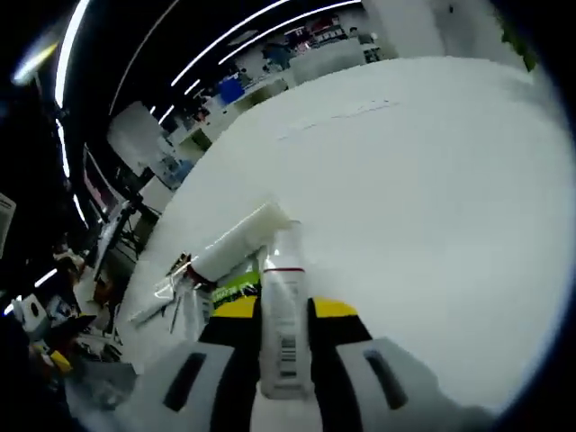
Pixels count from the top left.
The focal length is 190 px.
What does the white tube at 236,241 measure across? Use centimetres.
3.8 cm
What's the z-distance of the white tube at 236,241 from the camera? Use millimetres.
196 mm
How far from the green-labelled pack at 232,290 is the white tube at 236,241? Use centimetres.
5.5 cm
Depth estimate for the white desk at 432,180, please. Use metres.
0.149 m
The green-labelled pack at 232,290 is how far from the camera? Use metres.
0.190 m
